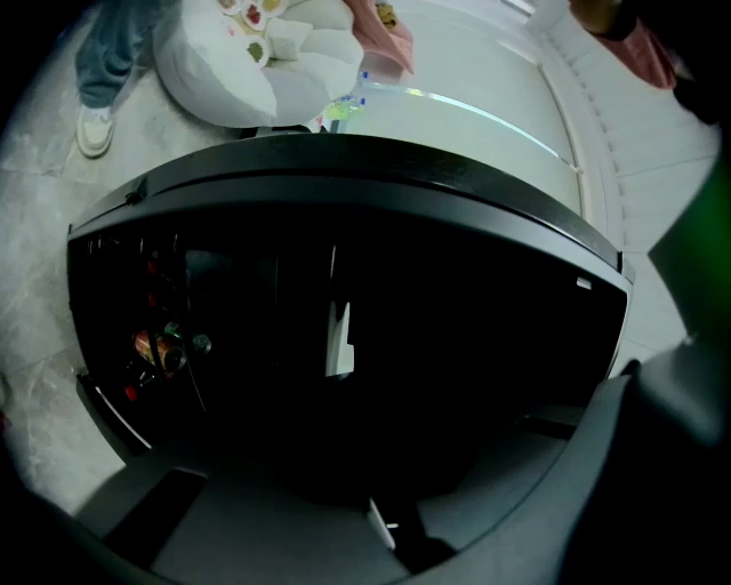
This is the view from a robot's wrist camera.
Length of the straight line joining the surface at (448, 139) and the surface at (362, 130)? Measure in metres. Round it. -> Roughly 0.49 metres.
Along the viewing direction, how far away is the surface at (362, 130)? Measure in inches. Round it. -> 29 inches or so.
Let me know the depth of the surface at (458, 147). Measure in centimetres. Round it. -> Its depth is about 74 centimetres.
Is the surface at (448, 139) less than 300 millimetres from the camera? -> No.
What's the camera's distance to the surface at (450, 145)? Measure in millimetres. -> 744 millimetres from the camera.
